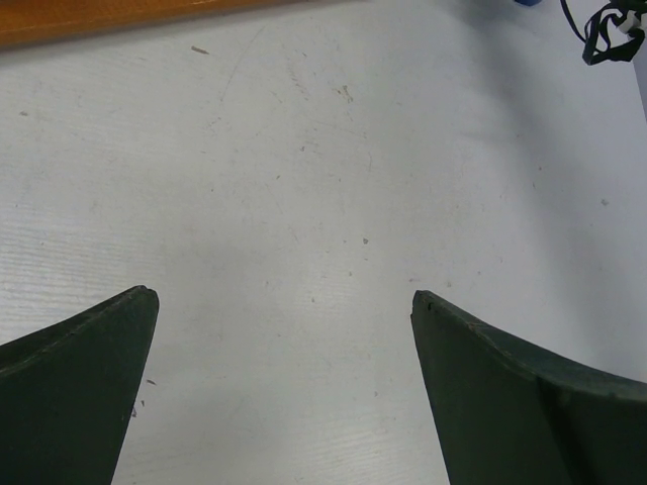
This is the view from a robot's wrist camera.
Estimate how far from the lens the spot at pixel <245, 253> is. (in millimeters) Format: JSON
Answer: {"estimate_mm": 288}
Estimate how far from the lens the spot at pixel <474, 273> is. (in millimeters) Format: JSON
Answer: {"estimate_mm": 408}
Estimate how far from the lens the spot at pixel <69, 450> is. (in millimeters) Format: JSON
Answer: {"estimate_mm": 91}
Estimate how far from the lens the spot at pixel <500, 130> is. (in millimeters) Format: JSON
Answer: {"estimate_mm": 485}
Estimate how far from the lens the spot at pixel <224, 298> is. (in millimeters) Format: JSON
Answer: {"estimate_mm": 274}
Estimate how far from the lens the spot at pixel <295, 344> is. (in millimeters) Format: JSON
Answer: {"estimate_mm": 294}
